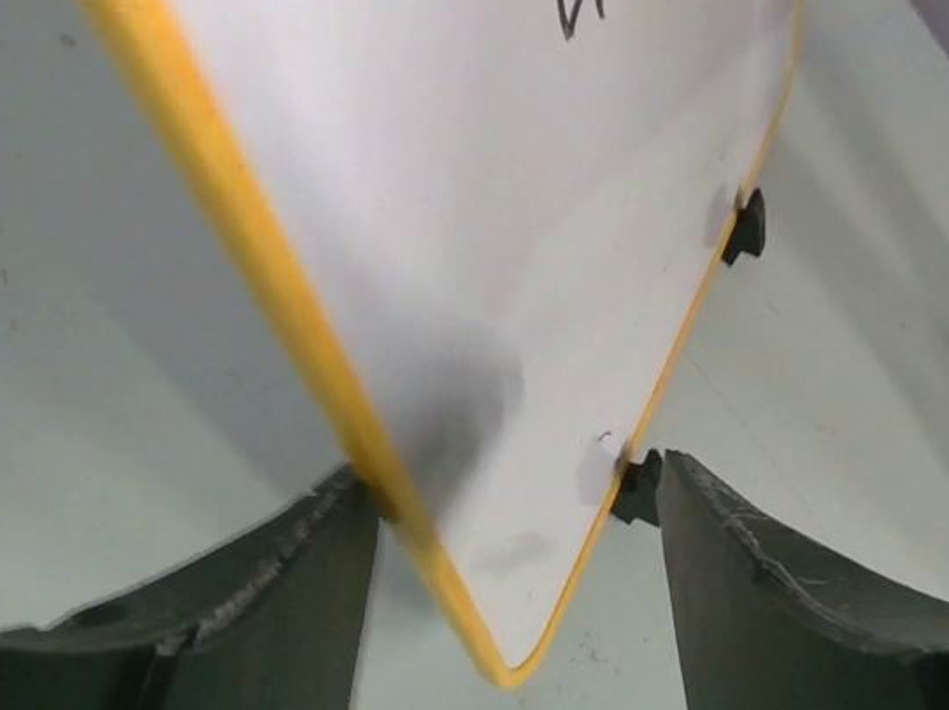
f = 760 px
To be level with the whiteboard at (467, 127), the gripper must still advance 2.7 centimetres.
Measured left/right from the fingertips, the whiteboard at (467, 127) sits 0.9 centimetres to the left.
